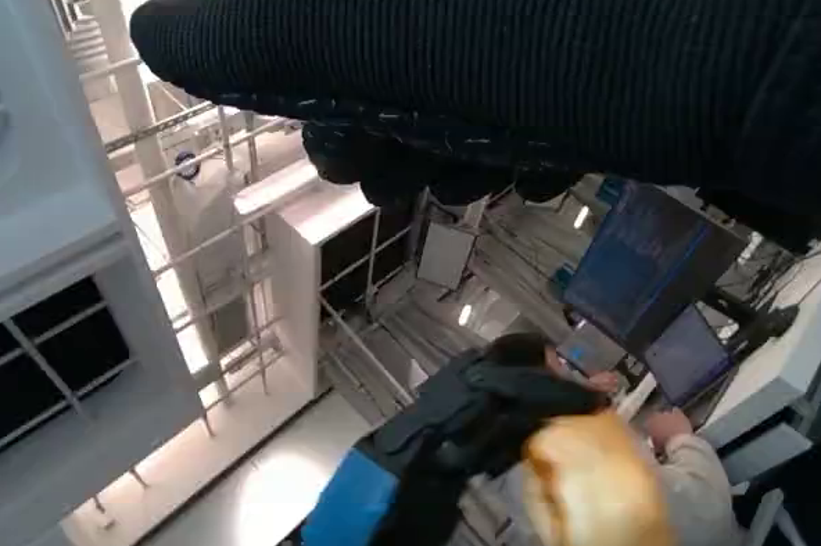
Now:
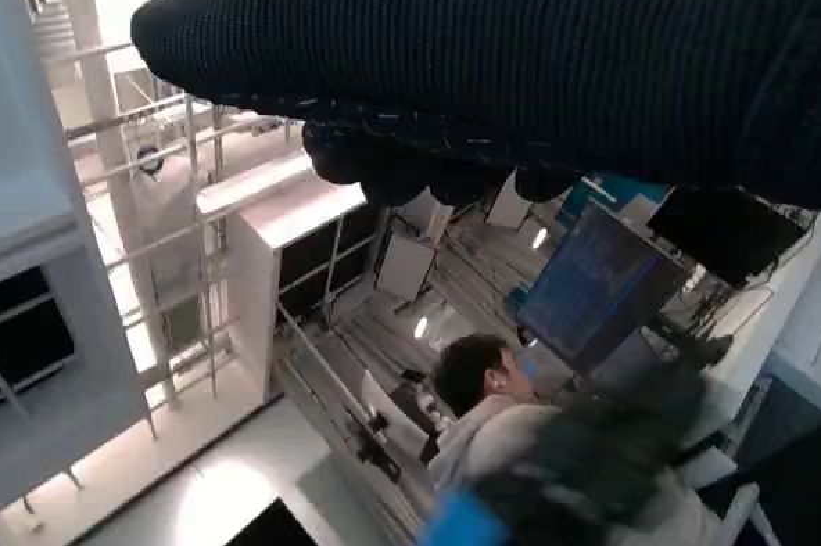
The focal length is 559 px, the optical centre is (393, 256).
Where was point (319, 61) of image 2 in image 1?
on the gripper
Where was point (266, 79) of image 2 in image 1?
on the gripper
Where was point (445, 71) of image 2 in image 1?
on the gripper
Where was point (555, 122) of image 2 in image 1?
on the gripper
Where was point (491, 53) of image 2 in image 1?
on the gripper
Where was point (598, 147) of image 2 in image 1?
on the gripper
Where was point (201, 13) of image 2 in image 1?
on the gripper
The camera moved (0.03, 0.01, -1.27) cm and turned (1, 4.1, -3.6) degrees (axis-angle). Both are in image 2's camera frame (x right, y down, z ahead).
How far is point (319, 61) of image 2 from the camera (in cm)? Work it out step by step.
In image 1: it moves with the camera, so can't triangulate
Depth: about 7.4 cm
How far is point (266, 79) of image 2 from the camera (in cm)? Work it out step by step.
In image 1: it moves with the camera, so can't triangulate
Depth: about 7.9 cm
